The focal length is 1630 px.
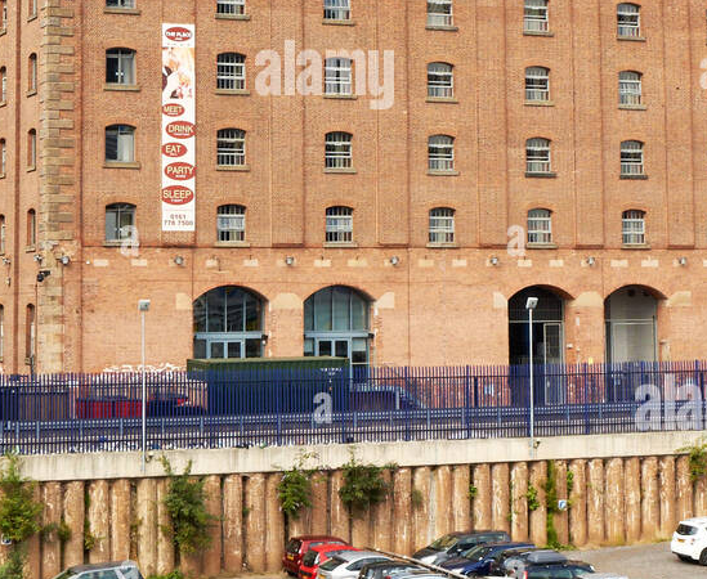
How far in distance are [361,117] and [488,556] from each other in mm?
21581

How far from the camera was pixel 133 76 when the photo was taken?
54.9 meters

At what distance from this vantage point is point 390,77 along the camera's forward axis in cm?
5863

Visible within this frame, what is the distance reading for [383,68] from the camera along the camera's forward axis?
58.6 meters

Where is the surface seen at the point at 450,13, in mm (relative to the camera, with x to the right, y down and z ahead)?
(3590, -10233, 59780)

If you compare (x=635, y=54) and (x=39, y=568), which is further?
(x=635, y=54)

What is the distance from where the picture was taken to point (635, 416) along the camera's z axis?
4882 centimetres

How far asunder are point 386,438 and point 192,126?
15.4 m

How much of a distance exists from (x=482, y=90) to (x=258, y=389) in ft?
63.8

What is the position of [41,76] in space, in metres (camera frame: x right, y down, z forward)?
(-10.50, -7.16, 54.23)

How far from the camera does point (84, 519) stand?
41.5 metres

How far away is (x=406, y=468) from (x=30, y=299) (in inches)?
653

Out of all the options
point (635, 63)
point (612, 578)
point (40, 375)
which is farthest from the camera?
point (635, 63)

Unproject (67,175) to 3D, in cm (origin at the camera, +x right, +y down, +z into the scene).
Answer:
(-950, -378, 5375)

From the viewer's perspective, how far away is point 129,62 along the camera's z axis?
5501cm

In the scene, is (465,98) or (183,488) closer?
(183,488)

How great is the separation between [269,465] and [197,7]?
19.2 metres

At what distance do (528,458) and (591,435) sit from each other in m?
2.30

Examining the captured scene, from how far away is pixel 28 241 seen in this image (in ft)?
183

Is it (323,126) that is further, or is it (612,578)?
(323,126)

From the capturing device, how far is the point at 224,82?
184ft

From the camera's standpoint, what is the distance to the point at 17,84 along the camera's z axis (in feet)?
187

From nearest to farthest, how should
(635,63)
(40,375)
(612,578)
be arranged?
(612,578) < (40,375) < (635,63)
